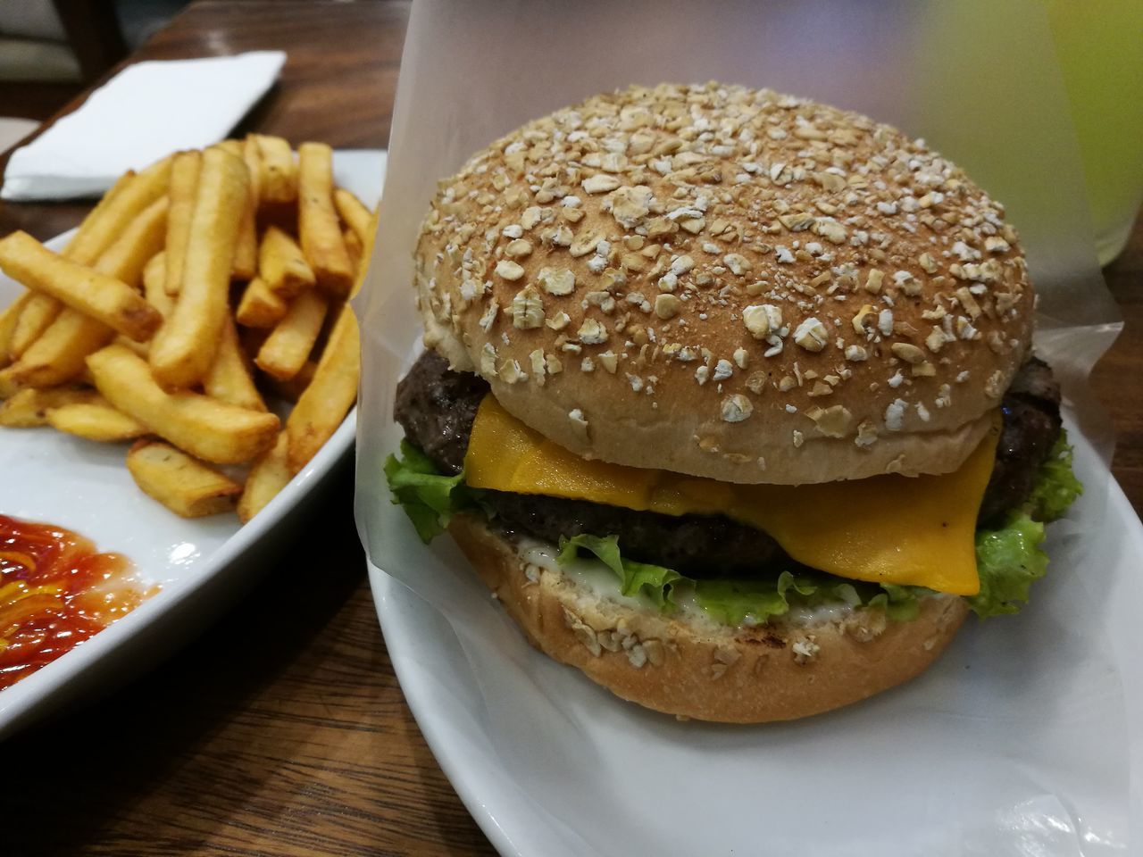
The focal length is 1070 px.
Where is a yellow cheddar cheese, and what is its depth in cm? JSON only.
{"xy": [788, 514], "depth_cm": 19.0}
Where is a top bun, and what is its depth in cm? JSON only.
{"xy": [727, 289], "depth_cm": 17.9}
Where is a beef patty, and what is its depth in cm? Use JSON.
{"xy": [693, 538], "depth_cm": 19.1}
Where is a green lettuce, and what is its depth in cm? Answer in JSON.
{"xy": [780, 592], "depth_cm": 19.1}
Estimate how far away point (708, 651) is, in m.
0.192
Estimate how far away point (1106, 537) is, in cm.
21.3
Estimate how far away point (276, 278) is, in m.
0.260
